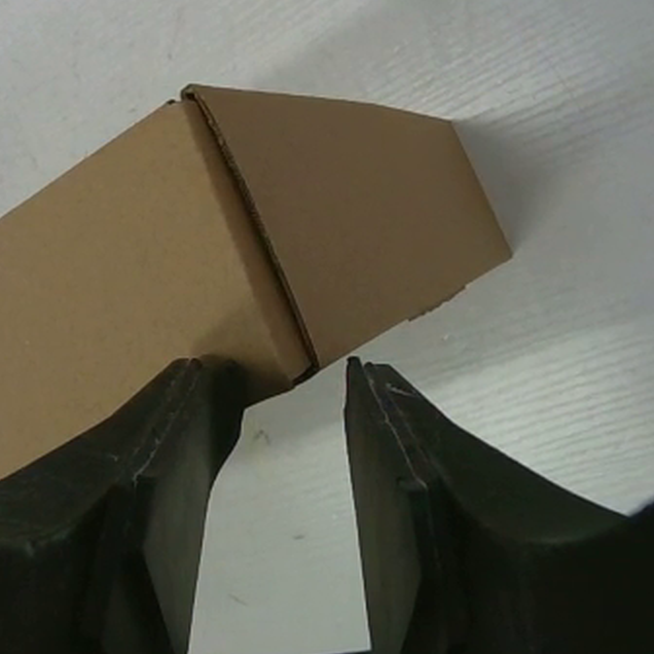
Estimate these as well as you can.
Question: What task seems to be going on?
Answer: Gripping or handling a cardboard box

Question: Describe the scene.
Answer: A plain brown cardboard box lies at an angle on a pale surface with faint wood-like grain, running out of view on the left. Two dark gripper fingers reach in from the bottom, with the left one overlapping the box's lower edge.

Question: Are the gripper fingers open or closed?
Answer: The gripper fingers are open, with a gap between them.

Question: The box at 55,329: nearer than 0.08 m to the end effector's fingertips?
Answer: yes

